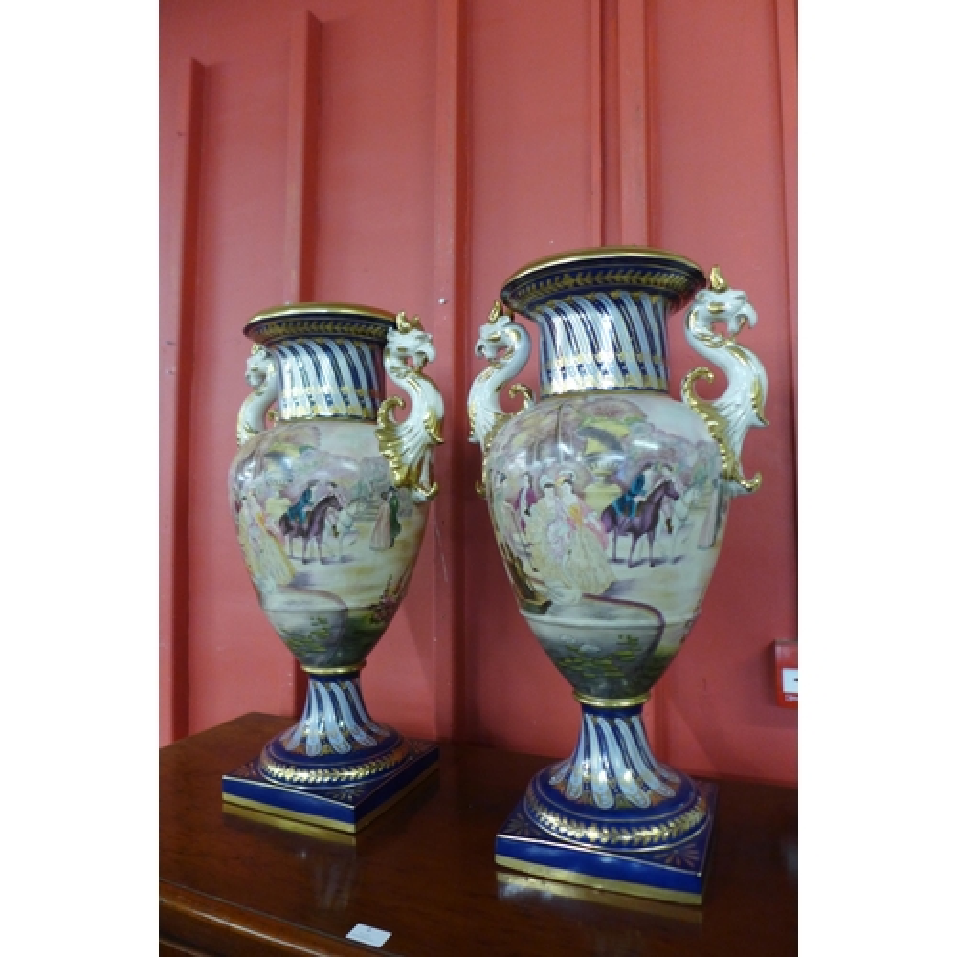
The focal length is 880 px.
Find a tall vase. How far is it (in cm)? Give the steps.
Location: (613, 540)
Edges: (613, 247), (613, 885)
Apparent span = 885 - 247 = 638 px
True span ≈ 59.8 cm
Depth = focal length × true span / apparent span = 880 × 59.8 / 638 = 82.5 cm
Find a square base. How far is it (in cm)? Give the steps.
Location: (609, 862)
Edges: (496, 850), (707, 867)
Apparent span = √((707 - 496)² + (867 - 850)²) = 212 px
True span ≈ 19.2 cm
Depth = focal length × true span / apparent span = 880 × 19.2 / 212 = 79.7 cm
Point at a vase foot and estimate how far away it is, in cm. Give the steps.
Location: (332, 799)
Edges: (224, 801), (437, 770)
Apparent span = √((437 - 224)² + (801 - 770)²) = 215 px
True span ≈ 23.6 cm
Depth = focal length × true span / apparent span = 880 × 23.6 / 215 = 96.6 cm
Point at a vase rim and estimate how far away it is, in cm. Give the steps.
Location: (600, 261)
Edges: (506, 280), (701, 268)
Apparent span = √((701 - 506)² + (280 - 268)²) = 195 px
True span ≈ 18.8 cm
Depth = focal length × true span / apparent span = 880 × 18.8 / 195 = 84.8 cm
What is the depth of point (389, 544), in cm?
98.7
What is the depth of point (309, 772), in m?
0.99
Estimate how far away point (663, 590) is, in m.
0.81
